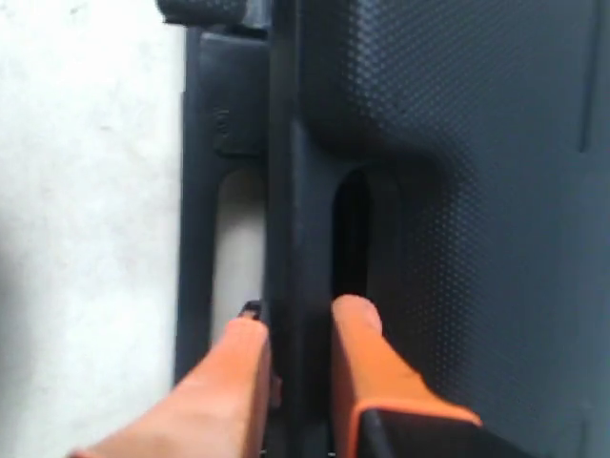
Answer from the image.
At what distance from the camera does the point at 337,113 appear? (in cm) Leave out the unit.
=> 10.5
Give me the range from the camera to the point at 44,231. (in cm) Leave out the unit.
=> 18.1
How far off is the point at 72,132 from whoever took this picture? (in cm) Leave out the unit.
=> 18.1
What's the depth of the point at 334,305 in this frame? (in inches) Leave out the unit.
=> 4.4
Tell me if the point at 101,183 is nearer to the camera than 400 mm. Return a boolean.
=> true
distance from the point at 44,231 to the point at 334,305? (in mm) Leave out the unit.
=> 127
